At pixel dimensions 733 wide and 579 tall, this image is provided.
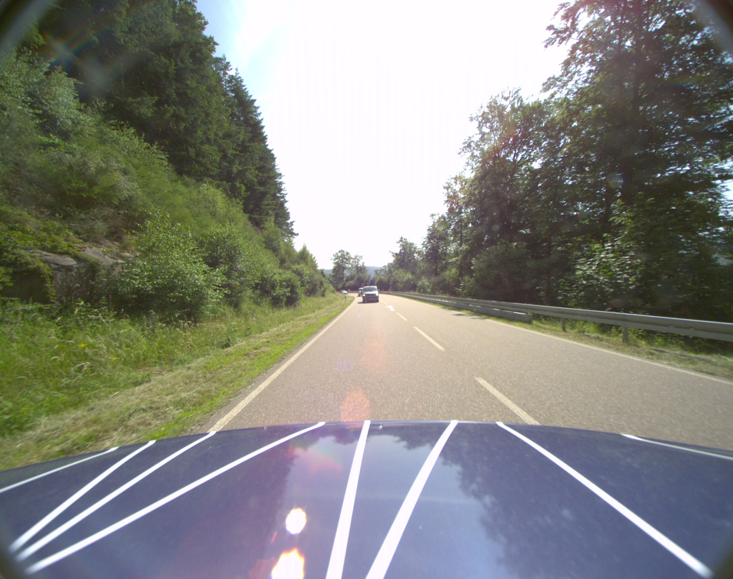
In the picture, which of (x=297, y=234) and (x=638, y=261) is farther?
(x=297, y=234)

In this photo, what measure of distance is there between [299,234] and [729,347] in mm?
73283

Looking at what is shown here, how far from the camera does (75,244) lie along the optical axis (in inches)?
294

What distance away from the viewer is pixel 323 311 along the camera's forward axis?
2034 cm

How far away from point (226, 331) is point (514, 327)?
10.5m

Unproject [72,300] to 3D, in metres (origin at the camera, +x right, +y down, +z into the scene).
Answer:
(-7.58, 0.21, 6.60)

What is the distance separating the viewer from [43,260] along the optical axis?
20.5 ft

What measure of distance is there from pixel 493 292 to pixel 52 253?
747 inches

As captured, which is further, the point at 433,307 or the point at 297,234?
the point at 297,234

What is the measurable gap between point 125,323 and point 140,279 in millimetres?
1257

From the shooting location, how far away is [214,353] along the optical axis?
23.7 feet

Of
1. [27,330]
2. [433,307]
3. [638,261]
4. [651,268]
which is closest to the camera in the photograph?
[27,330]

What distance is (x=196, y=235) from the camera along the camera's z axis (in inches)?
472

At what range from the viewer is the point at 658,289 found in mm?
8368

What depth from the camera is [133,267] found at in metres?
7.97

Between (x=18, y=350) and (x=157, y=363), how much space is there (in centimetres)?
217

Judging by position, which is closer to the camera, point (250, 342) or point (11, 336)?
point (11, 336)

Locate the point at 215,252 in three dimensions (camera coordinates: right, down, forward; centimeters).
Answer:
(-654, -173, 1103)

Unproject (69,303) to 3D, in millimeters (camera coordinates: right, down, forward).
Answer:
(-7609, 277, 6556)

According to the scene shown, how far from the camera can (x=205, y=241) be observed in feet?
38.4

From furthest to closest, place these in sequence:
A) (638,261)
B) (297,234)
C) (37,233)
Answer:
(297,234) → (638,261) → (37,233)

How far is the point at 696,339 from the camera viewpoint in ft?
16.1

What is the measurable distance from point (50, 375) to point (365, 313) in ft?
47.4
